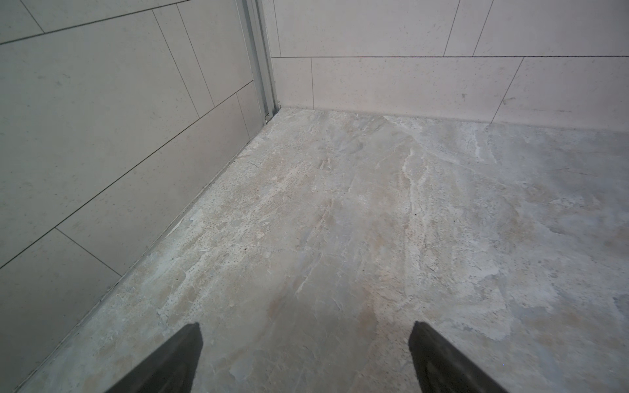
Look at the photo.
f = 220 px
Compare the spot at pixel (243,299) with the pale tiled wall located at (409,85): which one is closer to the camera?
the spot at pixel (243,299)
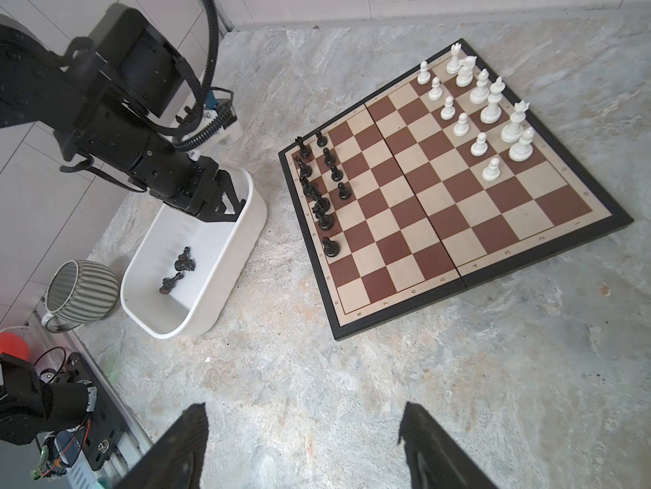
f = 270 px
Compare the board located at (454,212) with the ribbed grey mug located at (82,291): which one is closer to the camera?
the board
